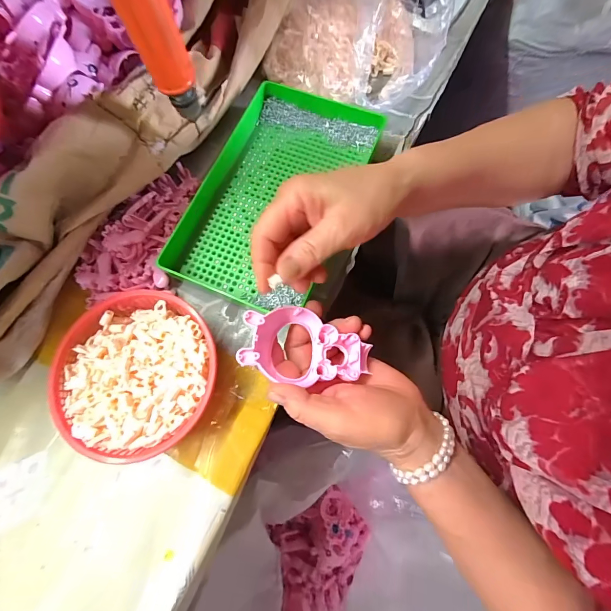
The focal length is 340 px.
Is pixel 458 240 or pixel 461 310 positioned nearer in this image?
pixel 461 310

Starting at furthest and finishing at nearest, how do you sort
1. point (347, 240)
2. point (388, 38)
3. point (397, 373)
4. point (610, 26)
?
point (610, 26), point (388, 38), point (397, 373), point (347, 240)

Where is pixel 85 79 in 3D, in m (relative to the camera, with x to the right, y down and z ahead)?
(-0.224, -0.230, 0.334)

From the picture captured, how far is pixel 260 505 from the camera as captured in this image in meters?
0.469

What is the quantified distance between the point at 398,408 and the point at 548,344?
125mm

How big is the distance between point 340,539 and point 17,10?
2.998 ft

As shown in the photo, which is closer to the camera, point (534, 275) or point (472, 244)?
point (534, 275)

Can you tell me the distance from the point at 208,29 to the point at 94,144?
20.0 cm

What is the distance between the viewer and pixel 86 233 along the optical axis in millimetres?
345

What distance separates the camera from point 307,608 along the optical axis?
68.5 centimetres

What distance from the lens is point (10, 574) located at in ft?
0.974

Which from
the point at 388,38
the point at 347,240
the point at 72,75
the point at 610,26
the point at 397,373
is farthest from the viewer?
the point at 610,26

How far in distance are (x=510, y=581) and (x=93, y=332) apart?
375 mm

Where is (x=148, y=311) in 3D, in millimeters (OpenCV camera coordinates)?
(-147, 5, 318)

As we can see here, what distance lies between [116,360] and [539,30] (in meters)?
0.725

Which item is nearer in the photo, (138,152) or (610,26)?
(138,152)

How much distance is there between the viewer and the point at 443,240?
1.401 feet

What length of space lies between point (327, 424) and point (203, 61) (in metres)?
0.393

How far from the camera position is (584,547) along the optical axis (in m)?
0.191

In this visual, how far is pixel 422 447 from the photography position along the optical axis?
0.245 meters

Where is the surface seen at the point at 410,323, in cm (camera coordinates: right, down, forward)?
(13.3, 2.2, 43.9)

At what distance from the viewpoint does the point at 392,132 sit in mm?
393

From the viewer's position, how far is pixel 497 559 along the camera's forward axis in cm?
25.0
